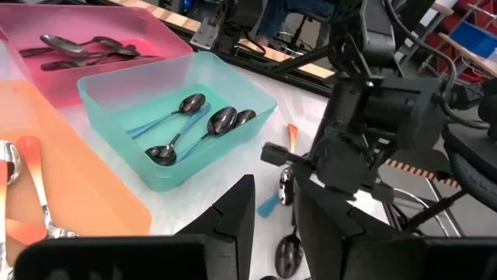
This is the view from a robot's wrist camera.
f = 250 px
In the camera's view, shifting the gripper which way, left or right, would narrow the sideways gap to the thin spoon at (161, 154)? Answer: Left
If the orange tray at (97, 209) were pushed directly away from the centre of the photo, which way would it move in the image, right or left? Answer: Left
